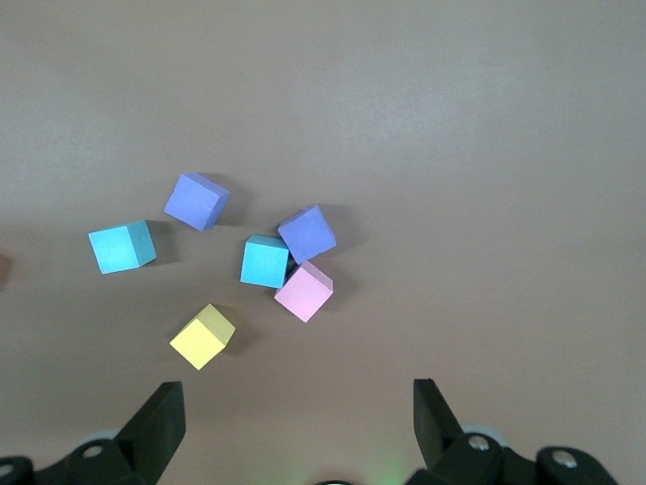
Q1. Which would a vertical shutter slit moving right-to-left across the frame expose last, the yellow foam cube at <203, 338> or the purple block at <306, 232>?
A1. The yellow foam cube

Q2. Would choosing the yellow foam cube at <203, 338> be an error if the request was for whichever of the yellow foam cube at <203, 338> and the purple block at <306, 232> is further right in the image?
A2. Yes

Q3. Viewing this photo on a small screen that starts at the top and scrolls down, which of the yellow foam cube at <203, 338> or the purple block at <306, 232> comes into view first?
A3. The purple block

